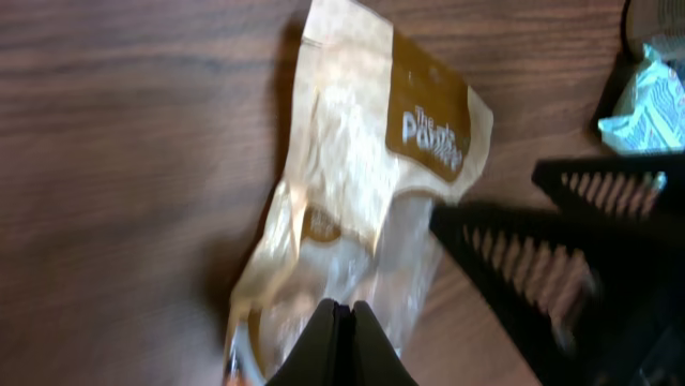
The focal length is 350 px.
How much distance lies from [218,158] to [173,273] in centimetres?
6.2

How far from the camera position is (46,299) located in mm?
153

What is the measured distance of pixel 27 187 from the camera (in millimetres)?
144

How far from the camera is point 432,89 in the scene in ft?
0.580

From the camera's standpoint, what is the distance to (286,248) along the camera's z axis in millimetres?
173

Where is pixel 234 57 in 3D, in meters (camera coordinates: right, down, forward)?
(-0.053, -0.066, 0.167)

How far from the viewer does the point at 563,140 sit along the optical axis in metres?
0.274

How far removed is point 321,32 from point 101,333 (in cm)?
17.3

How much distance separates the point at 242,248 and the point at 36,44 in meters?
0.121

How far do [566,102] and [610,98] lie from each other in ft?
0.183

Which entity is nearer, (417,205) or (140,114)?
(140,114)

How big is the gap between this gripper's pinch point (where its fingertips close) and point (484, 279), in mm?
66

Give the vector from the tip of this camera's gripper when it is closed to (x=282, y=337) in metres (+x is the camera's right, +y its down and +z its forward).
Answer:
(-0.027, 0.031, 0.063)

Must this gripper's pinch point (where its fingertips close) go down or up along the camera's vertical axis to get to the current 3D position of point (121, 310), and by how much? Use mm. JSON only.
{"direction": "down", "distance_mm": 22}

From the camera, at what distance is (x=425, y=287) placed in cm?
23.7

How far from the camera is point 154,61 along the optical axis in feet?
0.506

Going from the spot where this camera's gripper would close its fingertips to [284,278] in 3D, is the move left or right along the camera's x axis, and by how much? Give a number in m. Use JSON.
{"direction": "left", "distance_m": 0.028}

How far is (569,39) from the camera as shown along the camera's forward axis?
258 mm

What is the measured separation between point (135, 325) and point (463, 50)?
24.3cm

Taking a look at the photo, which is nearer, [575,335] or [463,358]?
[575,335]

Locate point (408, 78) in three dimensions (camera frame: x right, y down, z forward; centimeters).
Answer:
(3.1, -5.5, 16.6)

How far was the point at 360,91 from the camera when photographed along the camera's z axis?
0.499ft

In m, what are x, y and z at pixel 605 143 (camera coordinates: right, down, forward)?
(0.225, -0.044, 0.296)

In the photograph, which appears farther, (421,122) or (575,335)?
(421,122)

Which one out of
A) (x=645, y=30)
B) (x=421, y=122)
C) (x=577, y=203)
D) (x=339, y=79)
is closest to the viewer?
(x=339, y=79)

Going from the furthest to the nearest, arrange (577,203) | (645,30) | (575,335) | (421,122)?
1. (645,30)
2. (577,203)
3. (421,122)
4. (575,335)

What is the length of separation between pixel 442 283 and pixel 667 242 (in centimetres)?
17.3
